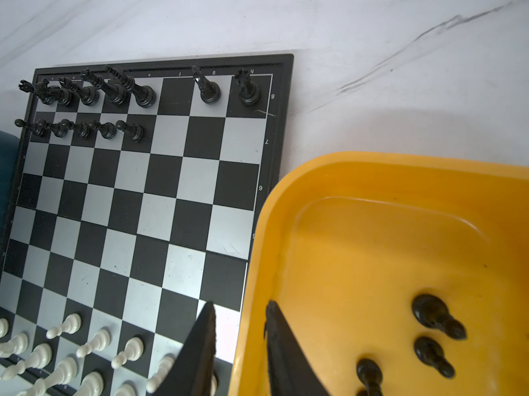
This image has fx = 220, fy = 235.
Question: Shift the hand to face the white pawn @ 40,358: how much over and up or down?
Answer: Left: 18.9 cm, down: 14.7 cm

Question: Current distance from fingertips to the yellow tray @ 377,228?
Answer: 12.6 cm

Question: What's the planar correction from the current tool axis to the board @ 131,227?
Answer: Left: 9.8 cm, down: 3.8 cm

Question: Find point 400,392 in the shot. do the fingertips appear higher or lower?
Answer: Higher

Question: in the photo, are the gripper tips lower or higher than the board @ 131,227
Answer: Lower

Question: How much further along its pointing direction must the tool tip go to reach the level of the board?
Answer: 11.0 cm

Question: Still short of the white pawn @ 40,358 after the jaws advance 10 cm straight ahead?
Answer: No

